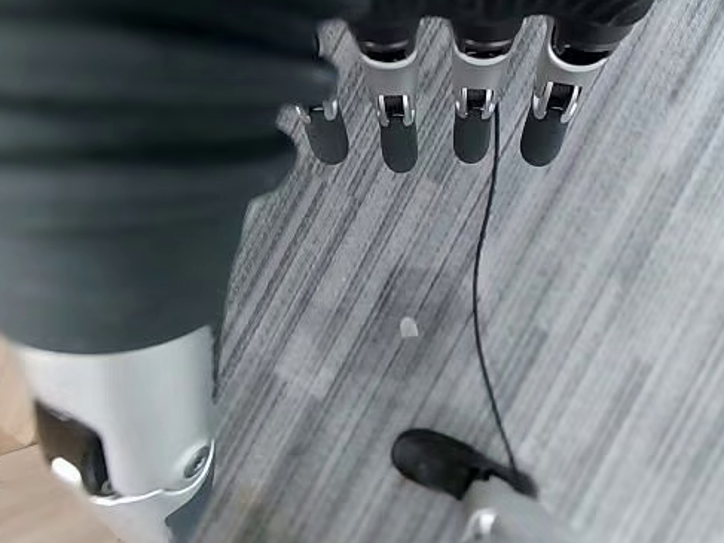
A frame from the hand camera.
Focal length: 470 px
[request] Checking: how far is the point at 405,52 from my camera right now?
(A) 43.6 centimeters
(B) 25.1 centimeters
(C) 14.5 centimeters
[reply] (C) 14.5 centimeters
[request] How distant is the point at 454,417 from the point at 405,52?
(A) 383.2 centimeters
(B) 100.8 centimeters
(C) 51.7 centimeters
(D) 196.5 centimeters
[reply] (C) 51.7 centimeters
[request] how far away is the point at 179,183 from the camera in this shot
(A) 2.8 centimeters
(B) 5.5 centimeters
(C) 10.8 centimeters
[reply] (B) 5.5 centimeters
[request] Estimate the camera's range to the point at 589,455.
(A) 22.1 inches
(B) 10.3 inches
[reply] (A) 22.1 inches
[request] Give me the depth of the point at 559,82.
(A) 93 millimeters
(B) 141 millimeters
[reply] (B) 141 millimeters
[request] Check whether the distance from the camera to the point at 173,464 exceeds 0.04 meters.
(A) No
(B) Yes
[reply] (B) Yes
